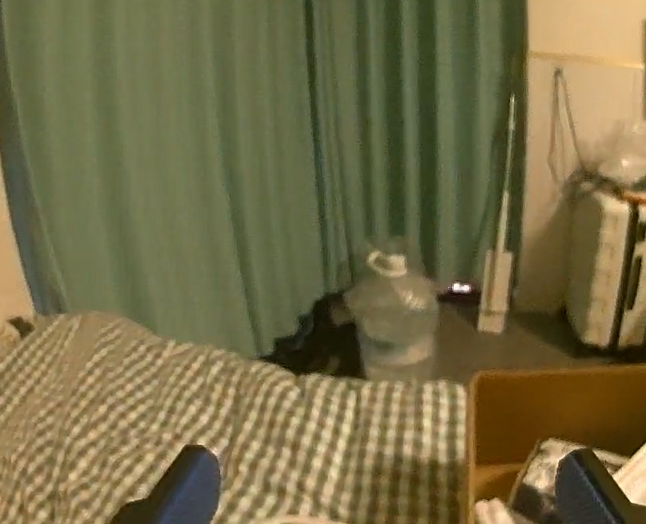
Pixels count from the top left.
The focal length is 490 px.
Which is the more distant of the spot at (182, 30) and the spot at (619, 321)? spot at (619, 321)
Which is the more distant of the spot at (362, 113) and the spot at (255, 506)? spot at (362, 113)
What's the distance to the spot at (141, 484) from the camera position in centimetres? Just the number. 41.2
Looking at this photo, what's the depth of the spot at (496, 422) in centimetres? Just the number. 38.7
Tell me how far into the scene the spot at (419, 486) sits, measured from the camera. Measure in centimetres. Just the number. 40.4
